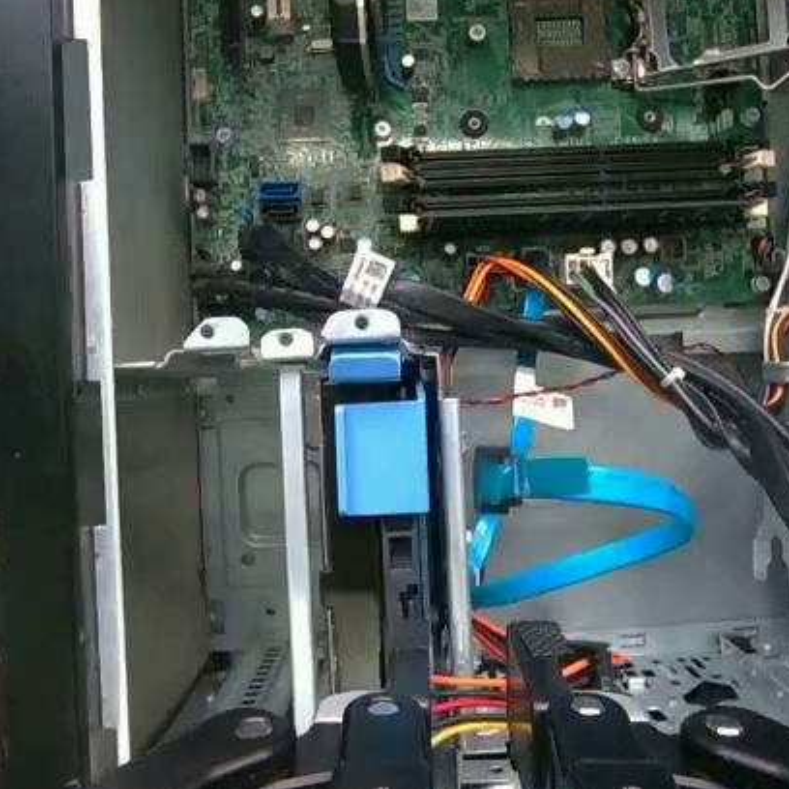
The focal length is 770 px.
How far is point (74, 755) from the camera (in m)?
0.160
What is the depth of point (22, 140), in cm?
16.3
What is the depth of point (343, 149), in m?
0.322
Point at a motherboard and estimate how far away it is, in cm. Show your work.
Position in the image: (412, 82)
Edge pixels: (188, 100), (762, 100)
Apparent size = 762 - 188 = 574 px
Actual size ≈ 24.3 cm
Depth = focal length × actual size / apparent size = 770 × 24.3 / 574 = 32.6 cm
